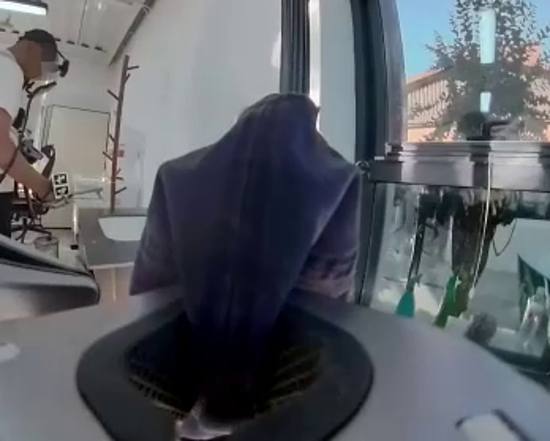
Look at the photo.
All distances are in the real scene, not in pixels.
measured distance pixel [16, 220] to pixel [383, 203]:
341.6 centimeters
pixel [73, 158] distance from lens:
244.2 centimeters
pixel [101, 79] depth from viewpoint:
250.7 centimeters
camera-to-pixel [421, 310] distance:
85.0 centimeters
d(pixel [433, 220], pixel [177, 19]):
180.4 centimeters
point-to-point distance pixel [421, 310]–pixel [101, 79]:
418.8 centimeters
